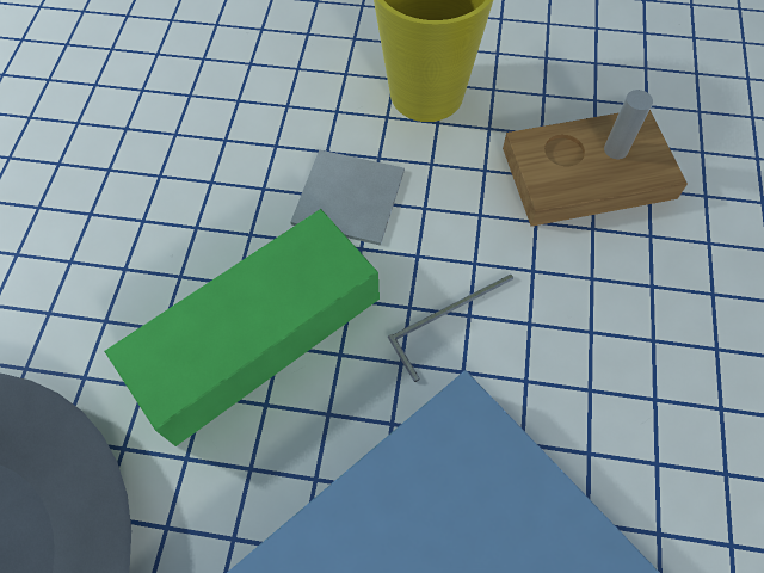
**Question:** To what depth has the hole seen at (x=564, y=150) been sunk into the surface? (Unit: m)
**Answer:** about 0.004 metres

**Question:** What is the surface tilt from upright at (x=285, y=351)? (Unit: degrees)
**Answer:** about 0°

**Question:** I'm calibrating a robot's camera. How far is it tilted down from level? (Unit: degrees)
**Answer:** about 63°

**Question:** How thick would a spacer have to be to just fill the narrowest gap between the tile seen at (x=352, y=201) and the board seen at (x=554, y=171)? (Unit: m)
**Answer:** about 0.068 metres

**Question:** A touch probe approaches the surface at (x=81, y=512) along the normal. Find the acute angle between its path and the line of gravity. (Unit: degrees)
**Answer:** about 21°

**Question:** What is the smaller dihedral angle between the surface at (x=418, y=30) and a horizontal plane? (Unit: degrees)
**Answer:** about 83°

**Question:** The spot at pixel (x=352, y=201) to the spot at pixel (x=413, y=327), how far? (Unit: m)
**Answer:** about 0.094 metres

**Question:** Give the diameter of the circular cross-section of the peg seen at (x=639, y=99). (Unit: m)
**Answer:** about 0.015 metres

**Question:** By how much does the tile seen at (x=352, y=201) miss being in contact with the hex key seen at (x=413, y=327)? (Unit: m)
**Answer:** about 0.056 metres

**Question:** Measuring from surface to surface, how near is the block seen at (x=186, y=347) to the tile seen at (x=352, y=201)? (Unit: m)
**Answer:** about 0.005 metres

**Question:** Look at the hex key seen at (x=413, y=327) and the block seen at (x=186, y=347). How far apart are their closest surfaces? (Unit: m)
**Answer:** about 0.022 metres

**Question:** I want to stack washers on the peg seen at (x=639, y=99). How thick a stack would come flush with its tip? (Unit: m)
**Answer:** about 0.045 metres

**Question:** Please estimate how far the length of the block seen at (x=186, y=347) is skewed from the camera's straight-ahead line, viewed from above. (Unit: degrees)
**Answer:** about 53°

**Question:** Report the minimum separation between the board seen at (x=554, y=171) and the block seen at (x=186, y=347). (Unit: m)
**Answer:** about 0.106 metres

